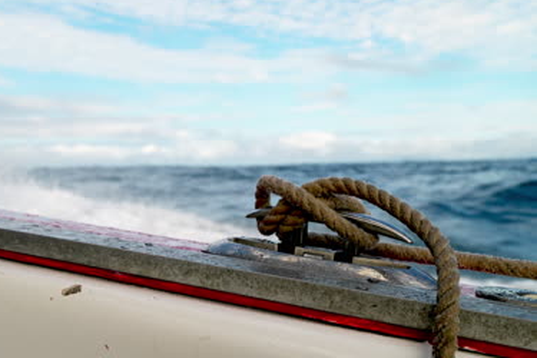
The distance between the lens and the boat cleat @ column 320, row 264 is 101.2 cm.
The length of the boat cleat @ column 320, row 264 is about 27.0 cm.
